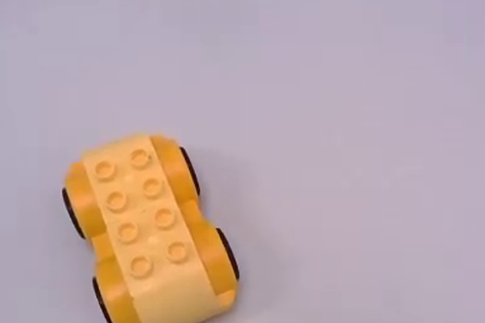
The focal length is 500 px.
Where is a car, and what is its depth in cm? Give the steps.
Location: (150, 236)
Opposite edges: (94, 257), (204, 215)
Apparent size = sqrt((204 - 94)**2 + (257 - 215)**2) = 118 px
True size ~ 5.2 cm
Distance = focal length * true size / apparent size = 500 * 5.2 / 118 = 22.0 cm
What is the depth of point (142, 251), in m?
0.202
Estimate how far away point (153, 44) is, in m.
0.297
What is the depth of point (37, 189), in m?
0.255
